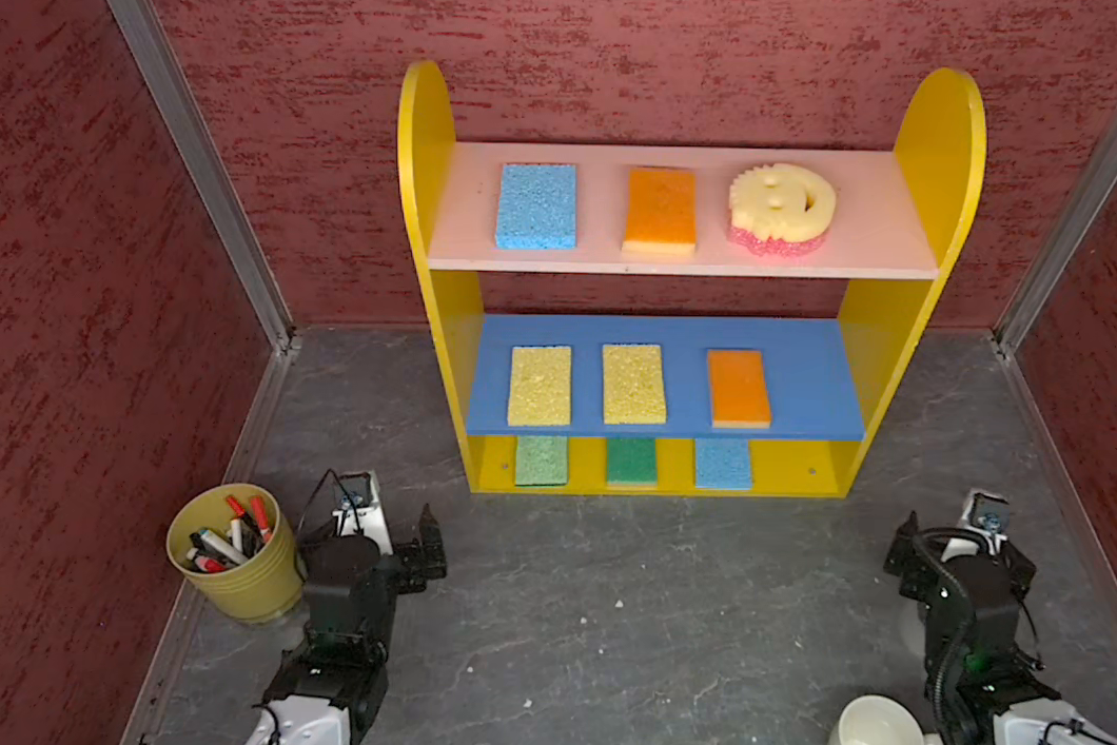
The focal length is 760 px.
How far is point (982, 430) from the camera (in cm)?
111.2
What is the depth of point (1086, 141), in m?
1.019
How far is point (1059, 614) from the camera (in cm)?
93.3
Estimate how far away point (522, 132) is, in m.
0.996
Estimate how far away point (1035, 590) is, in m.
0.789
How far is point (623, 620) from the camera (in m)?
0.926
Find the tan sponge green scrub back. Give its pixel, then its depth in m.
(632, 461), 1.044 m
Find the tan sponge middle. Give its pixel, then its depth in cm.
(739, 381), 97.0 cm
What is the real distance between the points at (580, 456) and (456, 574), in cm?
22.5
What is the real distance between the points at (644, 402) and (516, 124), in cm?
39.6
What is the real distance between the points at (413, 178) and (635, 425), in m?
0.402
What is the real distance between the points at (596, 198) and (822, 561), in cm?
54.0
